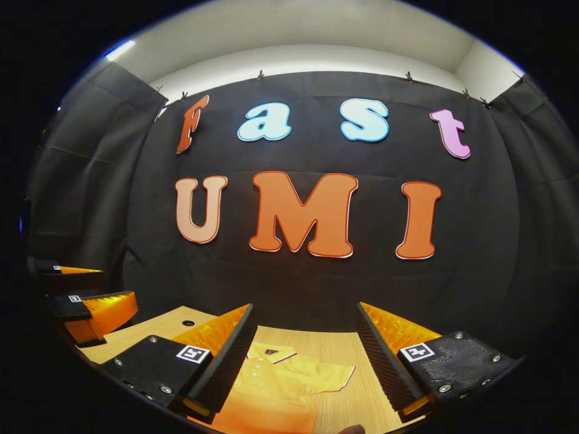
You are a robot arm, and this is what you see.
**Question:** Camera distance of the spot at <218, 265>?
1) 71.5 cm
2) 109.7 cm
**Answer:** 1

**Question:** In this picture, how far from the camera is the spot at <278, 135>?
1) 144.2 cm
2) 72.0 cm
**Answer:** 2

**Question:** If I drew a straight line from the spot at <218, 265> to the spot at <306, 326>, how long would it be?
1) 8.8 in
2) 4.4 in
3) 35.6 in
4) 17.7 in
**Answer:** 4

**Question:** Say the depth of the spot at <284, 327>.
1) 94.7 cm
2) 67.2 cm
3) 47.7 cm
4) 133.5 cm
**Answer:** 2

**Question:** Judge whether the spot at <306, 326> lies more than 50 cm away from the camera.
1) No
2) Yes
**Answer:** 2

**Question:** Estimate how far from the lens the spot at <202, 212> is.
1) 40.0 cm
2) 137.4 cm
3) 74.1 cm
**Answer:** 3

